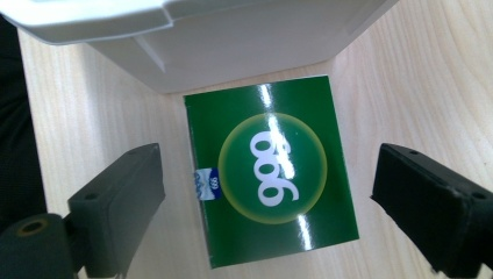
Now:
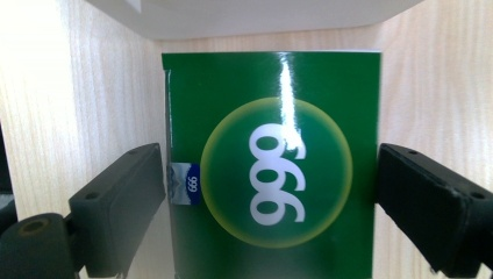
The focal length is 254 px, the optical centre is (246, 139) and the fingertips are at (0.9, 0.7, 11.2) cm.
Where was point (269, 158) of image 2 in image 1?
[266, 155]
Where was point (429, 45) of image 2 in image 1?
[373, 69]
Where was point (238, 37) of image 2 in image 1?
[229, 83]
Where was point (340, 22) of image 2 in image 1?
[302, 62]
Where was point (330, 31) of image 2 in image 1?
[297, 69]
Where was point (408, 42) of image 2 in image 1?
[357, 68]
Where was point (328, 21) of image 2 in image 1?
[293, 61]
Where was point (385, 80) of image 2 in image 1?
[345, 97]
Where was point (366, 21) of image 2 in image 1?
[322, 57]
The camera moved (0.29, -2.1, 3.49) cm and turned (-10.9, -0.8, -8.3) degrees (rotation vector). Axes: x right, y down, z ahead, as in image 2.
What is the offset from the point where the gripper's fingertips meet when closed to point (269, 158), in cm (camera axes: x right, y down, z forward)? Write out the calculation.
In image 1: (266, 155)
Lens distortion: small
Corrected for the turn = (266, 155) rotated by (10.9, 0.8, 8.3) degrees = (271, 110)
Parallax in y = 110 - 158 = -48 px
Pixels from centre = 110 - 139 = -29 px
Depth = (focal length * move down - pixels from centre * move ahead) / parallax = (254 * (-2.1) - (-29) * 3.49) / (-48) = (-533.4 - (-101.21)) / (-48) = -432.19 / (-48) = 9.0 cm
Right of the camera = (x - centre x) * depth / focal length = (269 - 246) * 9.0 / 254 = 0.8 cm
Down from the camera = (y - centre y) * depth / focal length = (158 - 139) * 9.0 / 254 = 0.7 cm
From the fingertips = (right, down, depth) - fingertips = (0.8, 0.7, 9.0) - (0.9, 0.7, 11.2) = (-0.1, 0.0, -2.2) cm
Between the fingers? yes
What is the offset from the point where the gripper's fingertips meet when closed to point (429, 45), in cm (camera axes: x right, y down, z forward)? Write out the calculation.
In image 1: (373, 69)
Lens distortion: small
Corrected for the turn = (373, 69) rotated by (10.9, 0.8, 8.3) degrees = (399, 34)
Parallax in x = 399 - 429 = -30 px
Pixels from centre = 399 - 246 = 153 px
Depth = (focal length * move right - pixels from centre * move ahead) / parallax = (254 * 0.29 - 153 * 3.49) / (-30) = (73.66 - 533.97) / (-30) = -460.31 / (-30) = 15.3 cm
Right of the camera: about 11.2 cm
Down from the camera: about -5.7 cm
From the fingertips = (right, down, depth) - fingertips = (11.2, -5.7, 15.3) - (0.9, 0.7, 11.2) = (10.3, -6.4, 4.1) cm
Between the fingers? no
